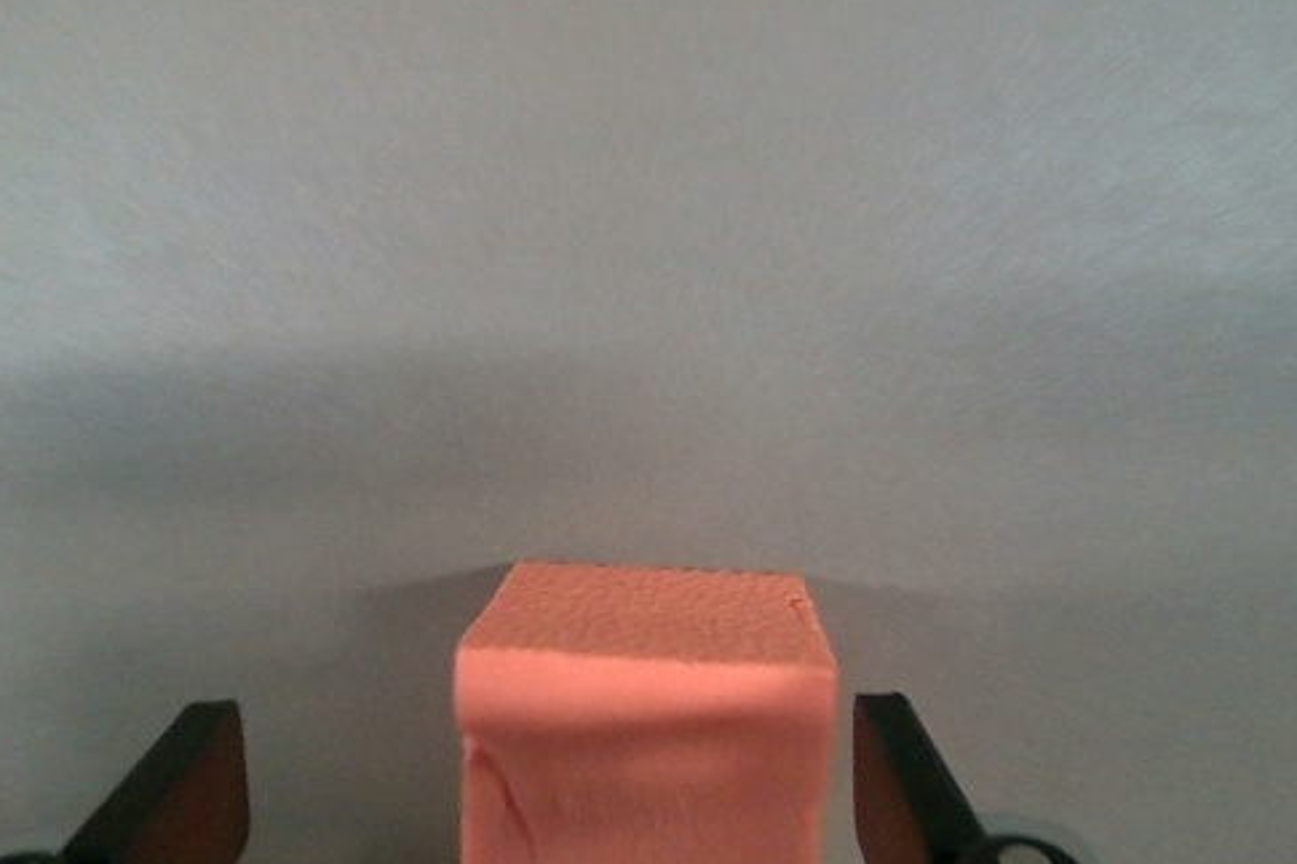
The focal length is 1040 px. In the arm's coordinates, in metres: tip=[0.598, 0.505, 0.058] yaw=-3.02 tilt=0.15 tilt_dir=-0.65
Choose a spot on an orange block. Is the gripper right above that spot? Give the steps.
Orange block: pixel (645, 707)
Spot straight below the gripper: (551, 712)
Offset right in the picture ≈ 0.016 m
Offset up in the picture ≈ 0.006 m
Picture right, in the arm's axes = (cos(yaw), sin(yaw)) = (cos(-3.02), sin(-3.02)) = (-0.993, -0.121)
Picture up, in the arm's axes = (-sin(yaw), cos(yaw)) = (0.121, -0.993)
Move = offset right · picture right + offset up · picture up = 0.016 · (-0.993, -0.121) + 0.006 · (0.121, -0.993) = (-0.015, -0.008) m
Goal = tip + move = (0.598, 0.505) + (-0.015, -0.008) = (0.583, 0.497) m
Distance to move = √((-0.015)² + (-0.008)²) = 0.017 m
Lined up (within 0.02 m)? 0.017 < 0.02, so yes
